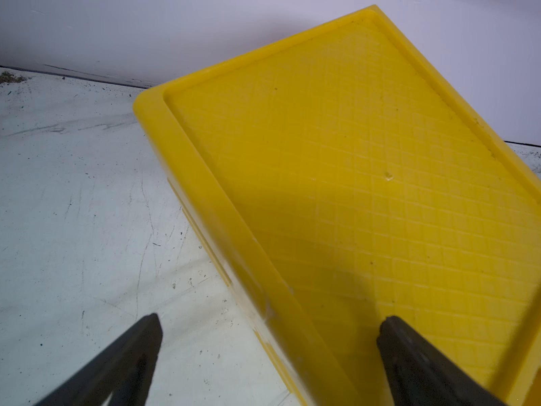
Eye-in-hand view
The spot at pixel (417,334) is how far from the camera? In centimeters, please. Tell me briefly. Roughly 8.3cm from the viewpoint.
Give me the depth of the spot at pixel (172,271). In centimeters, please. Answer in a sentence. I'd estimate 29.1cm.
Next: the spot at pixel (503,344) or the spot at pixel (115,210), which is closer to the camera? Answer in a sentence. The nearer one is the spot at pixel (503,344).
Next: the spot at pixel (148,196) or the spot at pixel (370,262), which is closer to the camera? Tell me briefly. Going with the spot at pixel (370,262).
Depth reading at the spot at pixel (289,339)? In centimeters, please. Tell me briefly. Around 8.7cm.
